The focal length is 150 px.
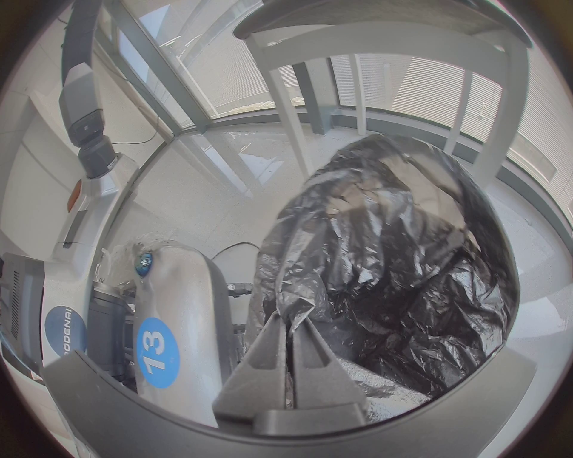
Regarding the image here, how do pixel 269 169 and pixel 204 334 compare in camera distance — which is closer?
pixel 204 334

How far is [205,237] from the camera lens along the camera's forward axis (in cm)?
56.8

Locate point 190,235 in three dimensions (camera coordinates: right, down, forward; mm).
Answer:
(-419, 26, 614)

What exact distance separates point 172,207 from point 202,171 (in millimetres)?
294

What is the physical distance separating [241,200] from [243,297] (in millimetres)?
358

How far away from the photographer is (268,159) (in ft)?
2.137

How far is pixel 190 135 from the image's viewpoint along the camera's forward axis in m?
1.588

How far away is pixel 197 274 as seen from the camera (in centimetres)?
20.3

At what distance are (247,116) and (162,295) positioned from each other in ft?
3.861

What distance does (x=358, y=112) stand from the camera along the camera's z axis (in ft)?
1.530

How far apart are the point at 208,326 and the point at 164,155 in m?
2.514

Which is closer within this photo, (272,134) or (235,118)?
(272,134)

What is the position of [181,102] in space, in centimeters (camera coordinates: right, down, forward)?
(-101.2, -123.6, 104.4)

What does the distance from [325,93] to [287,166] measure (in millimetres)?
351

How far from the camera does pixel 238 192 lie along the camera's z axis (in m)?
0.619

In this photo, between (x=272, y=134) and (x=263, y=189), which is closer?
(x=263, y=189)

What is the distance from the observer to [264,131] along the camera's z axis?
0.809 meters

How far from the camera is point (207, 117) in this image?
1.276 meters

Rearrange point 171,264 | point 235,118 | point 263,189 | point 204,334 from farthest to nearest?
point 235,118
point 263,189
point 171,264
point 204,334

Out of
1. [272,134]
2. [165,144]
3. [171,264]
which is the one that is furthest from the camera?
[165,144]

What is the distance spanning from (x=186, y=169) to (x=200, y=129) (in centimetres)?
69.1

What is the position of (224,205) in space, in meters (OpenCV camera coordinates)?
(-0.254, -0.098, 0.612)

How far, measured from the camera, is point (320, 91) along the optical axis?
0.465 metres
